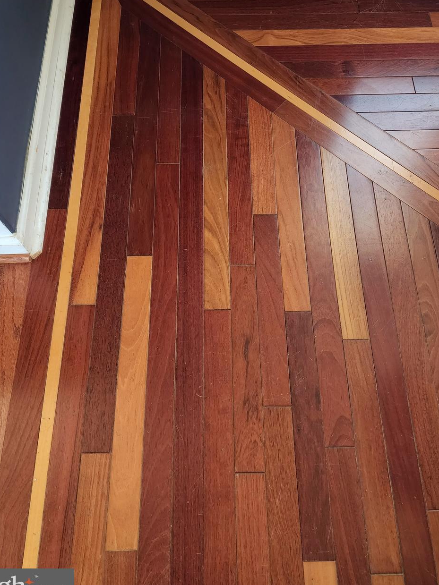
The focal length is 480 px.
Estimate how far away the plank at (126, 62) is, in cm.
130.6
